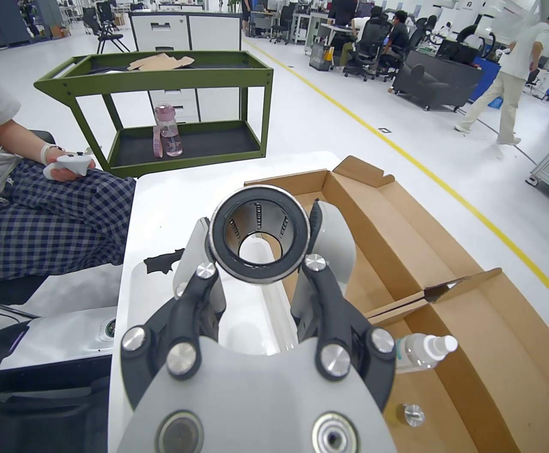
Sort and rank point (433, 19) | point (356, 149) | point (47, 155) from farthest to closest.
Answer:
point (433, 19) > point (356, 149) > point (47, 155)

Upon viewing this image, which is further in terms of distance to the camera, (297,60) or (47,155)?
(297,60)

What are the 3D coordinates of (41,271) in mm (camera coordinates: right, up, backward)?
(-580, -137, -493)

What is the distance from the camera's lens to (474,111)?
8.154ft

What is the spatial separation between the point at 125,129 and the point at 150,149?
201 millimetres

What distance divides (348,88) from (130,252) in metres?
4.109

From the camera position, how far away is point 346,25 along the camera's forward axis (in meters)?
3.951

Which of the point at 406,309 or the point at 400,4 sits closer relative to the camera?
the point at 406,309

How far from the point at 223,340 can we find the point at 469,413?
0.362 metres

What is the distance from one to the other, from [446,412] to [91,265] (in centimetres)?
91.0

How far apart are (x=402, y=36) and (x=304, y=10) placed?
2.681 m

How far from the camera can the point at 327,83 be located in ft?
11.285

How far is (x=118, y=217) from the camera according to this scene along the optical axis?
0.523 meters

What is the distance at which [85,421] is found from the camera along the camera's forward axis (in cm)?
44.2

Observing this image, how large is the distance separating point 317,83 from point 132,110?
2.845 metres

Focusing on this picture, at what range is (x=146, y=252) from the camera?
1.339ft

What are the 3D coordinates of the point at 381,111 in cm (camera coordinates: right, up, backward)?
(162.5, 150.3, -277.7)

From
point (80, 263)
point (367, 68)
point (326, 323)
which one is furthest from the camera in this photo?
point (367, 68)

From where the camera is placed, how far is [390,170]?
1.772 m

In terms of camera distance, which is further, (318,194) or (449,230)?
(449,230)

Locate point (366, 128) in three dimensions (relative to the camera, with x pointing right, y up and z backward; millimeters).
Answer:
(1160, 1041, -2319)

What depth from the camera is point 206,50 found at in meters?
0.870

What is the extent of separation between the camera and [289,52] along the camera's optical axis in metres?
4.996
